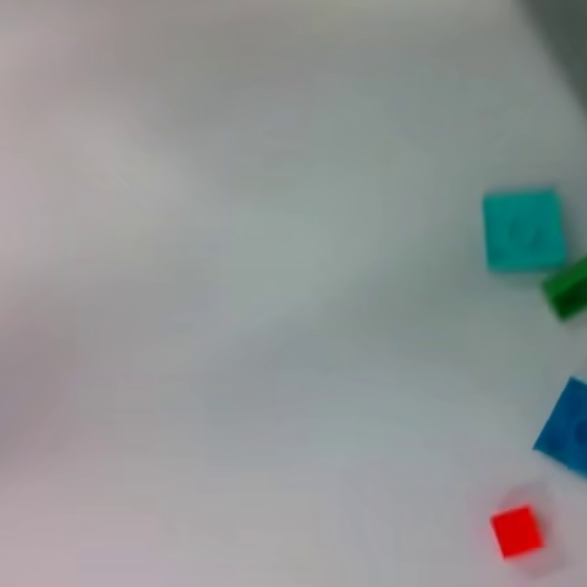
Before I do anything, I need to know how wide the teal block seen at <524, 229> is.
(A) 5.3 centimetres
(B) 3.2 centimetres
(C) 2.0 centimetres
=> B
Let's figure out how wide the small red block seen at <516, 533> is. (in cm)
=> 1.7 centimetres
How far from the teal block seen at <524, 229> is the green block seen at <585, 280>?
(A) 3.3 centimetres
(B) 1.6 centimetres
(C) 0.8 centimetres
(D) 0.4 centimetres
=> A
